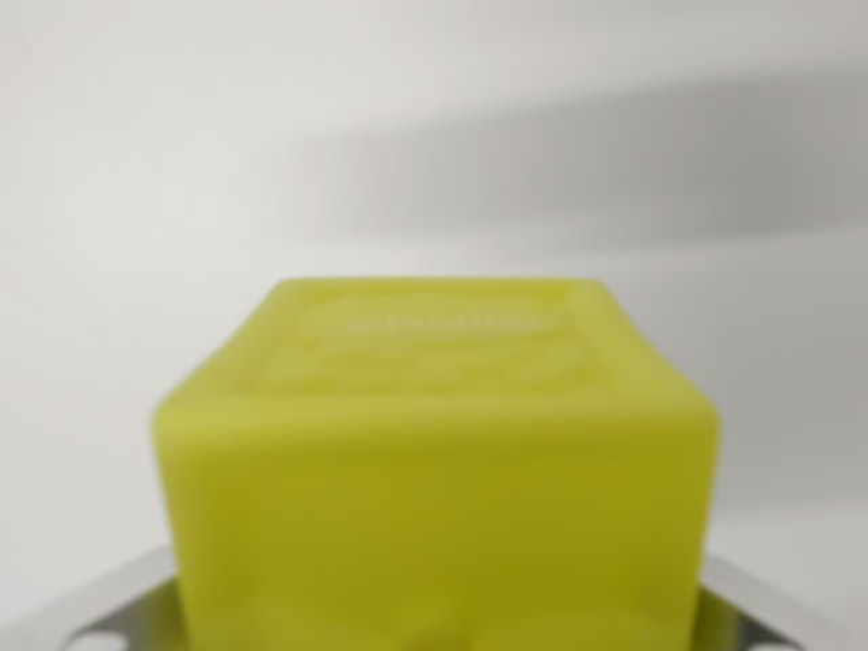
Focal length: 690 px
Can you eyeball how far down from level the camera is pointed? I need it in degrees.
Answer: 73 deg
